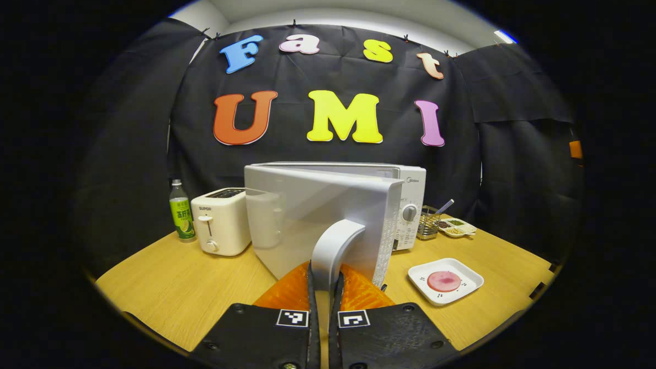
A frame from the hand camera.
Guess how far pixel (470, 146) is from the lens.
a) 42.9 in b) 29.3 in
b

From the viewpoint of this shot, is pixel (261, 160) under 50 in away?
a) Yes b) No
a

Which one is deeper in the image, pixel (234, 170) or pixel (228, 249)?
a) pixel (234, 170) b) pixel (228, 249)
a

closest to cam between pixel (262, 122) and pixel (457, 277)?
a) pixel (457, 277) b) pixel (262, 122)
a

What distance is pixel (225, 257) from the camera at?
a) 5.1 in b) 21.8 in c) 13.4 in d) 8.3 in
c

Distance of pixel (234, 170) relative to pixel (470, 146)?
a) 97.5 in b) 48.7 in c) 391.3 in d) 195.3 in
b

